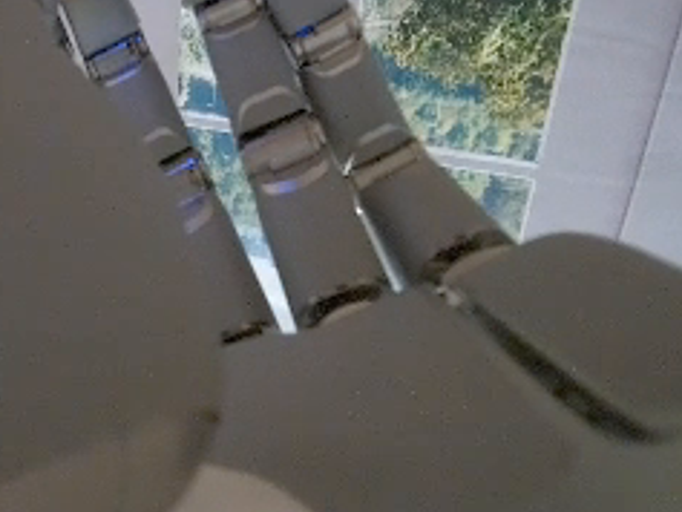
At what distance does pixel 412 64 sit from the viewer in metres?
0.428

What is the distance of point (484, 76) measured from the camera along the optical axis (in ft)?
1.400

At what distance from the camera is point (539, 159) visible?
1.452ft

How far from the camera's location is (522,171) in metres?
0.446

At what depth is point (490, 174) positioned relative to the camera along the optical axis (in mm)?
450

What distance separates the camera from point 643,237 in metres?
0.454

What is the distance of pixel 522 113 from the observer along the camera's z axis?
1.421 ft

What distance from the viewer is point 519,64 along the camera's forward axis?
1.386 feet
